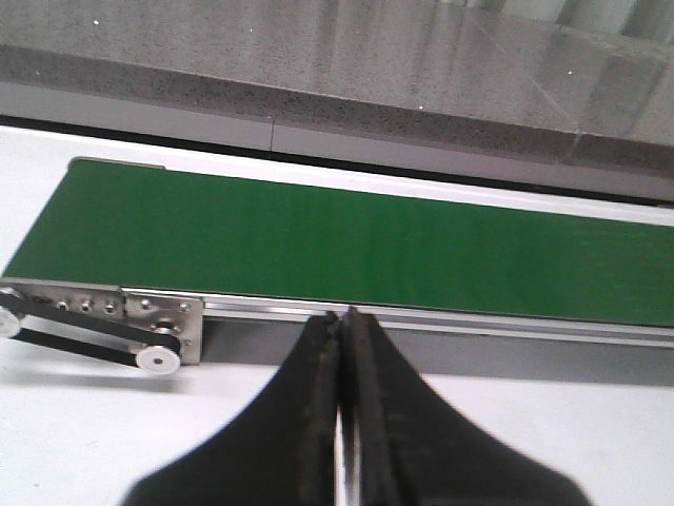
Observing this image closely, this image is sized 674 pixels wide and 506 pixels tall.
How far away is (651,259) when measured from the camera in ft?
1.568

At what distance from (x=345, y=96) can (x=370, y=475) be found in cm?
56.8

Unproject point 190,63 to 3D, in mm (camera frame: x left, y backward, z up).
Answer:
(170, -597, 191)

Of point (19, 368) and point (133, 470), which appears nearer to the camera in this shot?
point (133, 470)

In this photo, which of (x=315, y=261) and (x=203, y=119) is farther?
(x=203, y=119)

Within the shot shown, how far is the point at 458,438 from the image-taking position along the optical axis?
70 mm

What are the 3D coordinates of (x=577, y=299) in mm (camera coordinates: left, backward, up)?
(-190, -413, -56)

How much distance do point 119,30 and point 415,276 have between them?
493 mm

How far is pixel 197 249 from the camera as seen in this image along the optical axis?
1.264 ft

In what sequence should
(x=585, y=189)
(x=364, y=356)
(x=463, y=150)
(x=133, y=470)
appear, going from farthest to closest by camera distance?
(x=585, y=189) → (x=463, y=150) → (x=133, y=470) → (x=364, y=356)

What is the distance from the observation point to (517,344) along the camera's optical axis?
0.464 m

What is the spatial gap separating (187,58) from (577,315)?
1.620 feet

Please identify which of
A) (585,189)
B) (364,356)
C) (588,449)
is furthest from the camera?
(585,189)

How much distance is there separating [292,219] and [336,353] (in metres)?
0.335

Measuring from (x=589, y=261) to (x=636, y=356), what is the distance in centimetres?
10.3

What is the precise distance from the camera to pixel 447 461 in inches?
2.48

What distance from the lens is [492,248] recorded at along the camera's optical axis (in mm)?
451

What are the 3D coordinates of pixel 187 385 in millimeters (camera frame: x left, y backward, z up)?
(108, -374, -112)

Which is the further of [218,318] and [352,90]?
[352,90]

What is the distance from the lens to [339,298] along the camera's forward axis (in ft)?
1.213

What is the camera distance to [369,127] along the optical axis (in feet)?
2.052

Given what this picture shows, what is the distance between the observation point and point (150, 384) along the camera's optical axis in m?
0.369

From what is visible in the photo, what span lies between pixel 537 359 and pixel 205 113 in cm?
44.3
